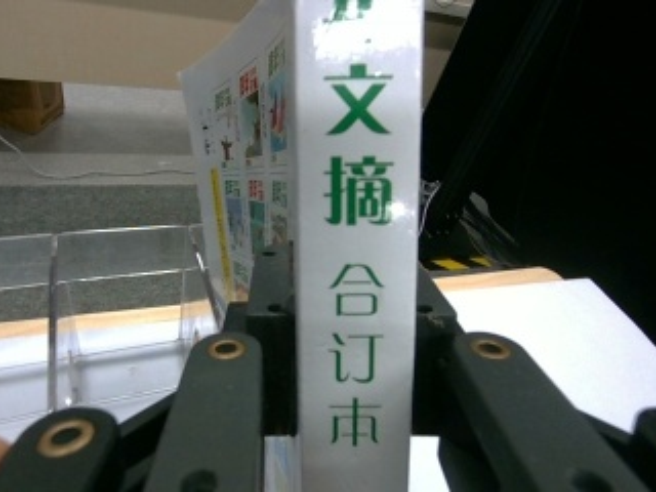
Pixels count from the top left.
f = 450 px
Input: Compute the depth of point [601, 214] in camera coordinates. [centimeters] Round it. Just the number.
Output: 123
Input: Need to know if point [402, 443] is further from the camera than point [591, 265].
Output: no
Input: What's the z-distance of point [48, 169] from the camera in centimeters? Round it. Just the number.
Output: 144
Input: distance camera point [185, 255]
[centimeters] Round it. Just the number.
Output: 29
Input: How far away from the viewer does point [488, 247] sit in centimeters? Round it. Just the number.
Output: 165
Input: Depth of point [318, 269] from the viewer in centimeters? Round it. Just the number.
Output: 7
